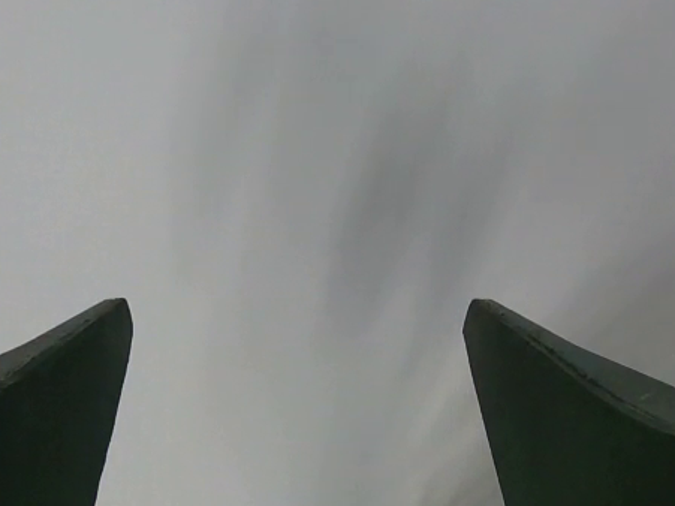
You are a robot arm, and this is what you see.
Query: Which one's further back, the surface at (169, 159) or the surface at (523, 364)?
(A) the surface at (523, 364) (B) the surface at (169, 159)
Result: (B) the surface at (169, 159)
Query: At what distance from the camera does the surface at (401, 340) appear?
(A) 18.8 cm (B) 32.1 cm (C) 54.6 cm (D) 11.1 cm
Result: (B) 32.1 cm
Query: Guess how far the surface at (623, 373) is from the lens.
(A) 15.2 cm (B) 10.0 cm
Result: (B) 10.0 cm
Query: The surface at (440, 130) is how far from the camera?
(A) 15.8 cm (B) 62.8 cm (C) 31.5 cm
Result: (C) 31.5 cm
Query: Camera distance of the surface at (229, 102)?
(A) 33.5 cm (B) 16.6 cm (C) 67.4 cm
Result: (A) 33.5 cm
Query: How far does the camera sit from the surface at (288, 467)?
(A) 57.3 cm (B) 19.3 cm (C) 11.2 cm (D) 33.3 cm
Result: (D) 33.3 cm
